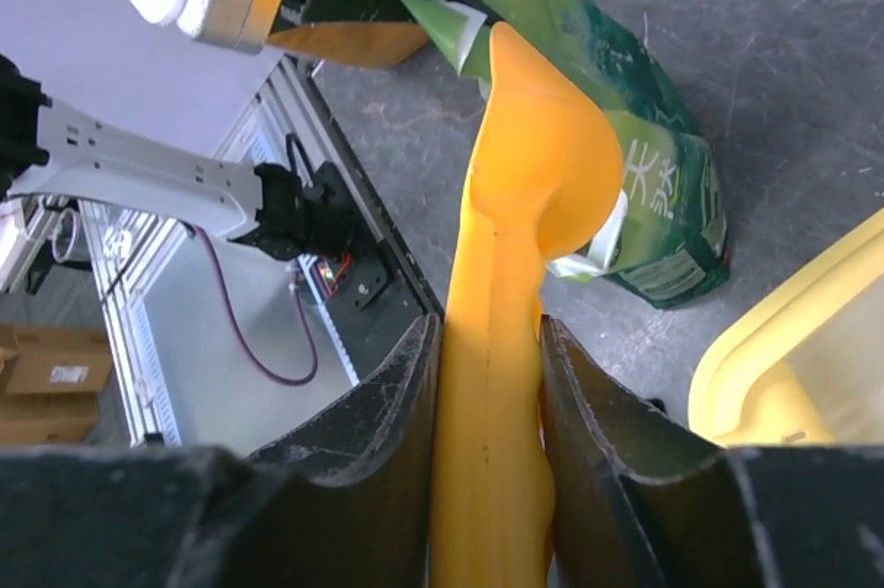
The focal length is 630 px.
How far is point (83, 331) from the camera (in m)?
2.618
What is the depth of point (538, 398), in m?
0.122
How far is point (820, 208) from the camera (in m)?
0.448
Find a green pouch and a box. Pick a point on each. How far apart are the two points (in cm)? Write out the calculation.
Green pouch: pixel (689, 267), depth ~ 43.2 cm
Box: pixel (32, 358), depth ~ 239.3 cm
Gap in the image plane ~ 196.8 cm
Depth gap = 239.3 - 43.2 = 196.1 cm
Straight-line distance = sqrt(gap in the image plane**2 + depth gap**2) = sqrt(196.8**2 + 196.1**2) = 277.8 cm
